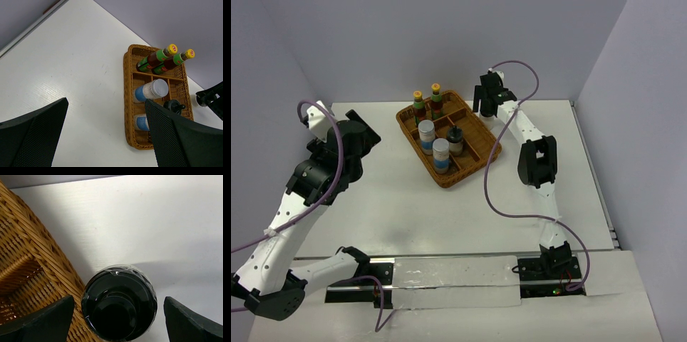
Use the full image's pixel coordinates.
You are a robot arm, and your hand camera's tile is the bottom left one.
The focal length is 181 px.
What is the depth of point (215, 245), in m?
0.230
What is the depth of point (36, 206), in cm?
24.1
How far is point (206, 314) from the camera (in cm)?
23.5
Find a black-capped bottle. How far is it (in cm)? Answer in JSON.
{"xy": [119, 302], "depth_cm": 10.2}
